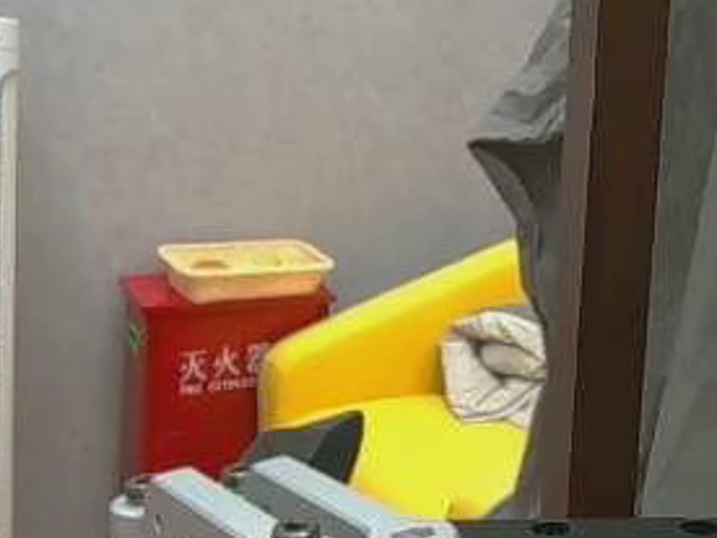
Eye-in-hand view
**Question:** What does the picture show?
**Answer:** A yellow armchair with a bundled pale cloth on it stands beside a red fire extinguisher box topped with a shallow tray, against a grey wall.

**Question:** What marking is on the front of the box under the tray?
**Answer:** White Chinese characters with smaller lettering below

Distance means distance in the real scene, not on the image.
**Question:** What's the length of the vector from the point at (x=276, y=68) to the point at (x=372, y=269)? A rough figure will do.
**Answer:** roughly 0.4 m

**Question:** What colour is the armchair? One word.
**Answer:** Yellow

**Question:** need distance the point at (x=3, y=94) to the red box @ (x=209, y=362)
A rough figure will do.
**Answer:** roughly 0.6 m

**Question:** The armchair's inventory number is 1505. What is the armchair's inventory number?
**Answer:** 1505

